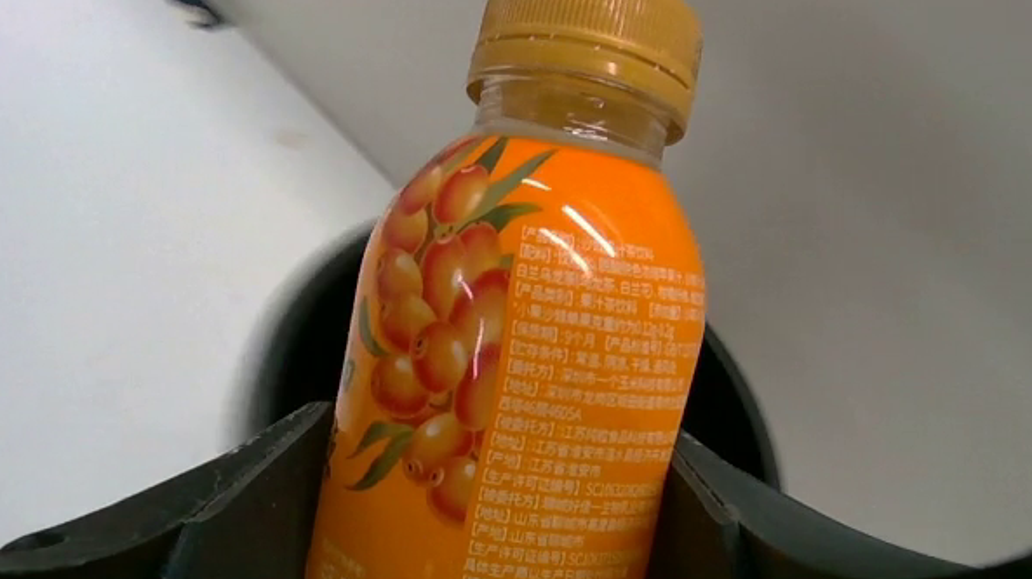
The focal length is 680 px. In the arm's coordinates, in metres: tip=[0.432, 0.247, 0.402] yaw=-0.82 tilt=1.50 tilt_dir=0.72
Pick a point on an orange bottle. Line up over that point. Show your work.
Orange bottle: pixel (510, 395)
Going straight down, the gripper lands at: (481, 426)
Gap right in the image ≈ -0.011 m, after correcting for the viewing angle (in raw pixels, the point is right of the landing spot)
Gap up in the image ≈ -0.019 m, after correcting for the viewing angle (in raw pixels, the point is above the landing spot)
Image right, in the arm's axes = (cos(yaw), sin(yaw)) = (cos(-0.82), sin(-0.82)) = (0.682, -0.731)
Image up, in the arm's axes = (-sin(yaw), cos(yaw)) = (0.731, 0.682)
Move = gap right × image right + gap up × image up = -0.011 × (0.682, -0.731) + (-0.019) × (0.731, 0.682) = (-0.021, -0.005) m
New position = tip + move = (0.432, 0.247) + (-0.021, -0.005) = (0.411, 0.242) m
Length of the move = √((-0.021)² + (-0.005)²) = 0.022 m
Lined up to begin with (within 0.02 m)? 0.022 ≥ 0.02, so no
